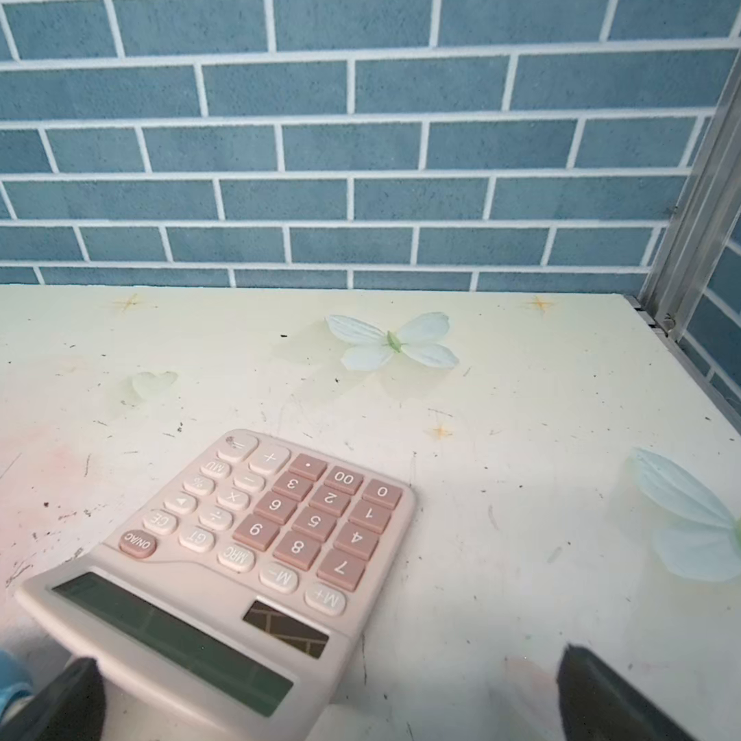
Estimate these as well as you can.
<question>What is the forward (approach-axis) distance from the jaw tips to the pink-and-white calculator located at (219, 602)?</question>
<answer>roughly 7.1 cm</answer>
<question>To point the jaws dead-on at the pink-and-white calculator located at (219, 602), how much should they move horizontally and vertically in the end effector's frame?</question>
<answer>left by 4.0 cm, down by 5.9 cm</answer>
